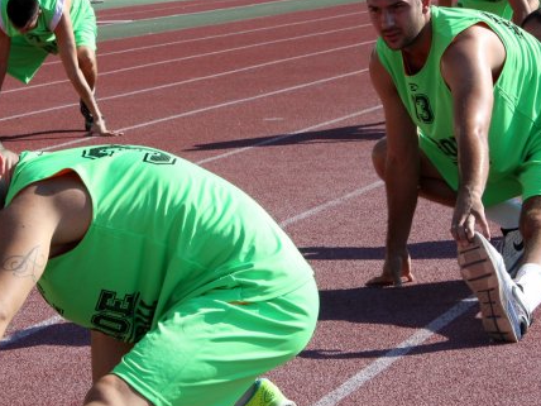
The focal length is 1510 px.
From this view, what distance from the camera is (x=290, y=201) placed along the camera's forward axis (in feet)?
27.5

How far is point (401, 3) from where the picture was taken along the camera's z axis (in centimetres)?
544

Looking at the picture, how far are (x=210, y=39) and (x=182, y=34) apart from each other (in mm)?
1139

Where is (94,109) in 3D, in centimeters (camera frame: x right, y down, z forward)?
(-131, -69, 1122)

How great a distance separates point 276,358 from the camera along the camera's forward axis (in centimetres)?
381

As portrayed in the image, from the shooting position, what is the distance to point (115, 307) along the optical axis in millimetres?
3783

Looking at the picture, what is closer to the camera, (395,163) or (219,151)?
(395,163)

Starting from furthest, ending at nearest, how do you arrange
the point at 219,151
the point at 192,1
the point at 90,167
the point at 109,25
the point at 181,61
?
the point at 192,1, the point at 109,25, the point at 181,61, the point at 219,151, the point at 90,167

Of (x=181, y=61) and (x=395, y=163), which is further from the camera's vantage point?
(x=181, y=61)

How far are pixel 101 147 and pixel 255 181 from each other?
510 cm

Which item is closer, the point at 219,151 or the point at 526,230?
the point at 526,230

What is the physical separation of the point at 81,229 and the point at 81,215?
0.04 meters

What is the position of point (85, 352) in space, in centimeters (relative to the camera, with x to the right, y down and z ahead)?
(-67, 54, 543)

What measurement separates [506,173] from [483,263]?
41.6 inches

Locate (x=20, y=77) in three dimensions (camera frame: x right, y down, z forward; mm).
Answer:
(-1911, -958, 11577)

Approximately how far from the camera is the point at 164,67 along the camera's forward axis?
56.4 feet

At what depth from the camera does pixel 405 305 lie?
597cm

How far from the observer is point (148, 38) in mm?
21460

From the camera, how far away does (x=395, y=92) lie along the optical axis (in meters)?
5.96

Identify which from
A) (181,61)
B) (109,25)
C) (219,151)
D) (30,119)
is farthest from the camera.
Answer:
(109,25)

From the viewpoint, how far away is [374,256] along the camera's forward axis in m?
6.95

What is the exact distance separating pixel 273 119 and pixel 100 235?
8602 millimetres

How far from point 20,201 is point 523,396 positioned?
192 cm
